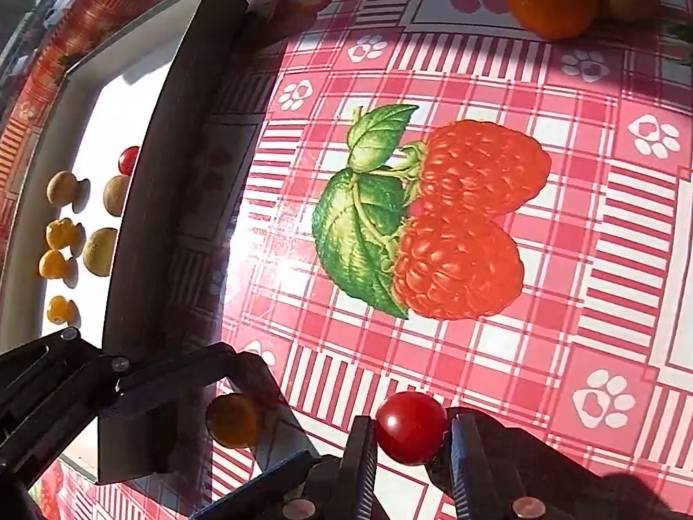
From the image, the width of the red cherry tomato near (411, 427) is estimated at 2.1 cm.
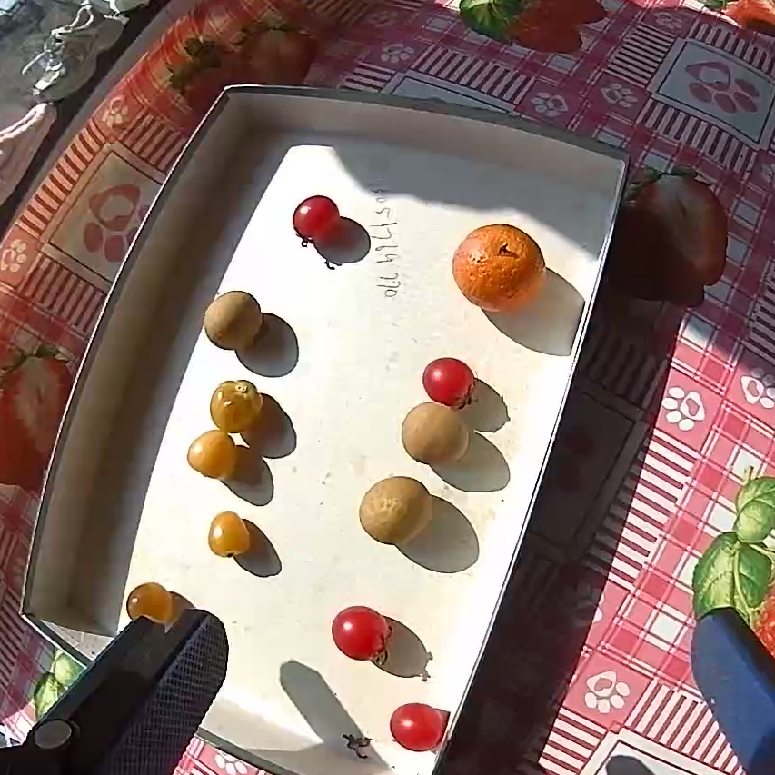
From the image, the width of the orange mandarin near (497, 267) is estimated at 3.6 cm.
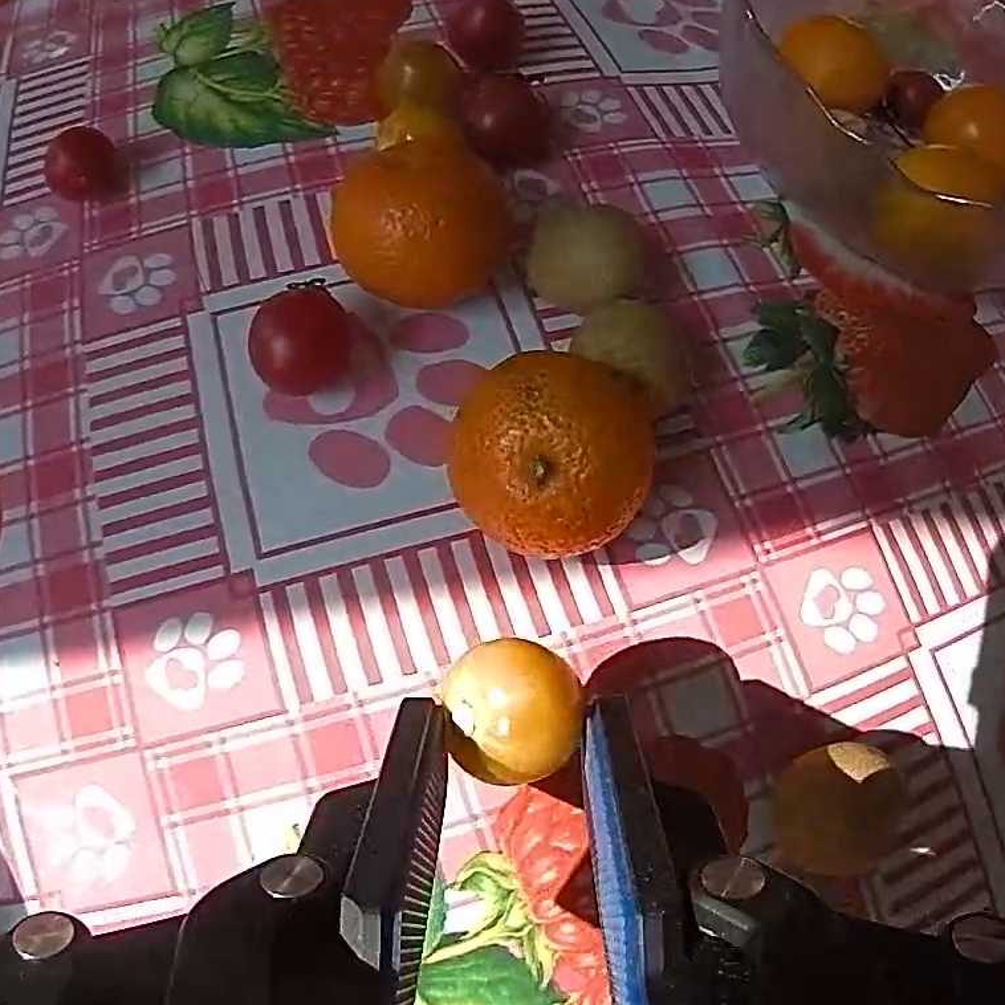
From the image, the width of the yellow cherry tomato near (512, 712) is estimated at 1.9 cm.
